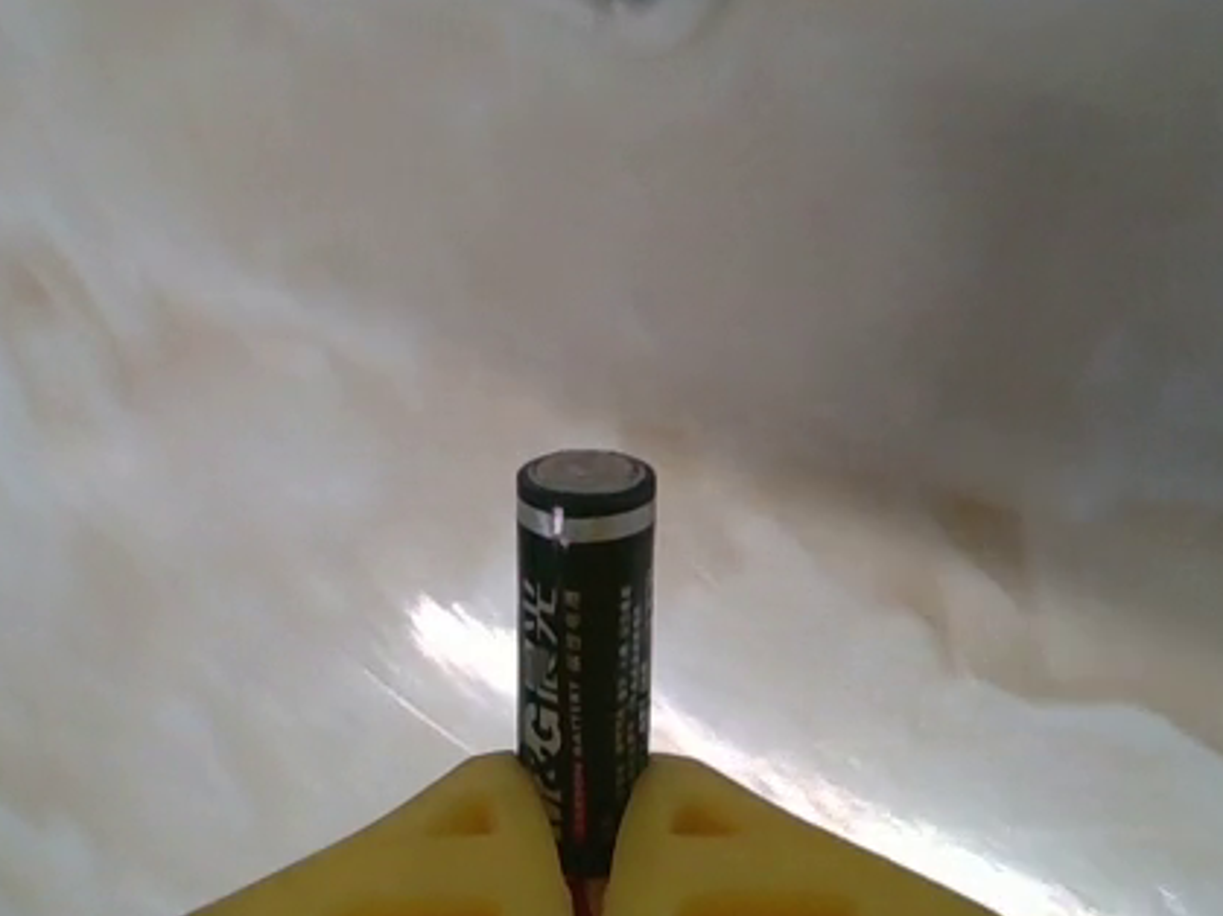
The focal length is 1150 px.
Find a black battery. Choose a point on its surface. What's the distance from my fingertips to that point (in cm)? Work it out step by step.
Where the fingertips would meet: at (571, 828), depth ≈ 9.3 cm
Black battery: at (585, 631), depth ≈ 8.2 cm
Ahead = object depth − fingertip depth = 8.2 − 9.3 = -1.1 cm
Right of the fingertips ≈ 0.1 cm
Down from the fingertips ≈ -1.8 cm
Distance = √(ahead² + right² + down²) = √((-1.1)² + 0.1² + (-1.8)²) = 2.1 cm
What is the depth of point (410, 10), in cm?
13.7
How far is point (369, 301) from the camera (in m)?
0.14
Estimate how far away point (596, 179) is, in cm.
13.2
